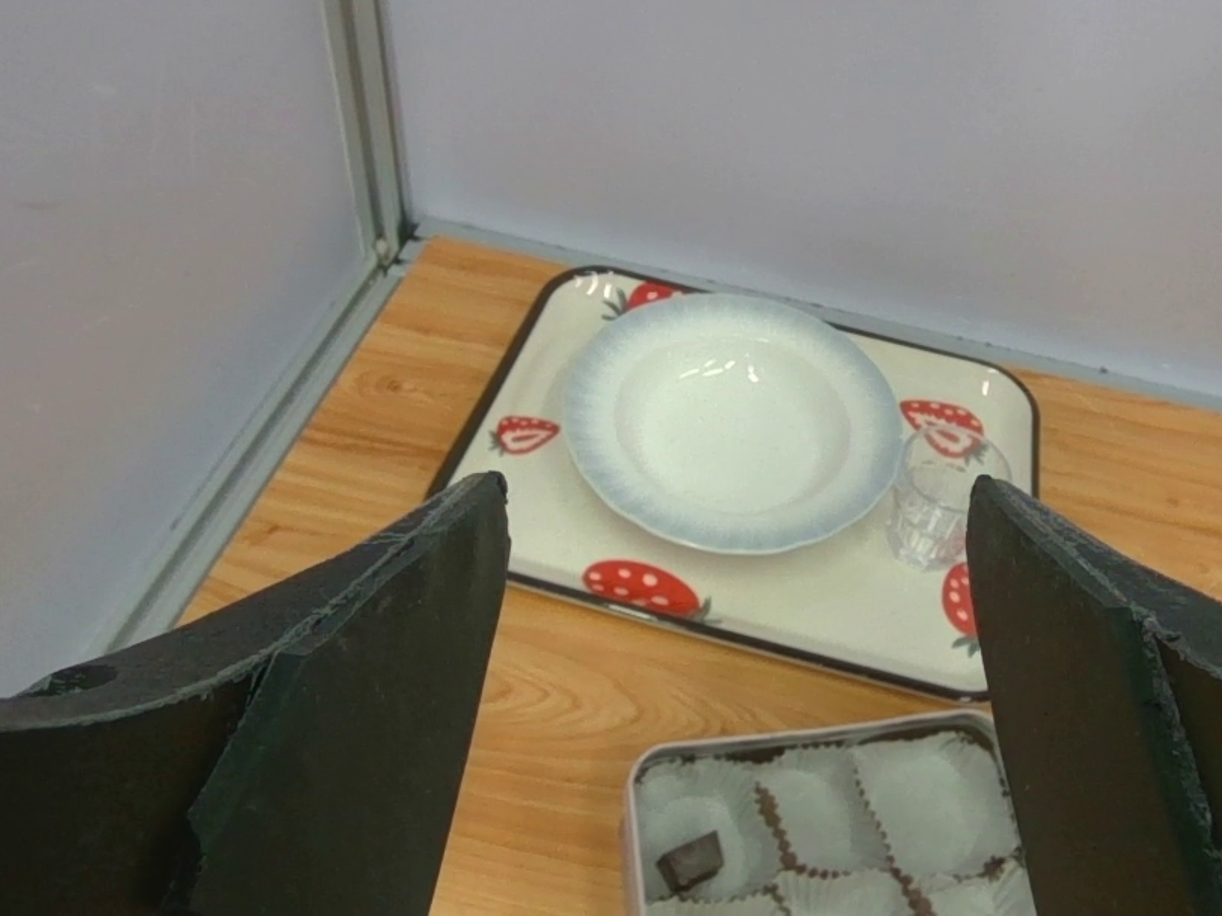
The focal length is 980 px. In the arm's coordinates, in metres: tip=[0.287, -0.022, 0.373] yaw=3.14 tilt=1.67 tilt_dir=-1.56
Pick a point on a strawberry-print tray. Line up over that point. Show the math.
Strawberry-print tray: pixel (824, 604)
Spot straight below the gripper: below the picture
Offset right in the picture: about 0.099 m
Offset up in the picture: about 0.219 m
Picture right, in the arm's axes = (cos(yaw), sin(yaw)) = (cos(3.14), sin(3.14)) = (-1.000, 0.002)
Picture up, in the arm's axes = (-sin(yaw), cos(yaw)) = (-0.002, -1.000)
Move = offset right * picture right + offset up * picture up = 0.099 * (-1.000, 0.002) + 0.219 * (-0.002, -1.000) = (-0.099, -0.219) m
New position = tip + move = (0.287, -0.022) + (-0.099, -0.219) = (0.188, -0.241) m
Distance to move = sqrt((-0.099)^2 + (-0.219)^2) = 0.240 m
Lined up before the move (within 0.02 m)? 0.240 >= 0.02, so no
